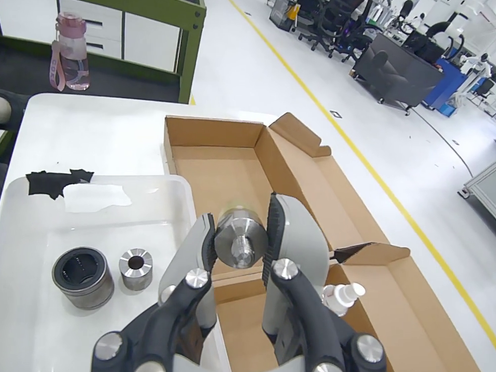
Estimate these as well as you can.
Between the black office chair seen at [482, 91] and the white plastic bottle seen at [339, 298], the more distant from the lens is the black office chair.
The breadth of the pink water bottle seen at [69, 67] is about 10 centimeters.
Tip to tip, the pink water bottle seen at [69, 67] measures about 22 centimeters.
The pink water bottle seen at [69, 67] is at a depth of 73 centimeters.
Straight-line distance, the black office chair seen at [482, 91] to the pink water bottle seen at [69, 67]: 853 centimeters.
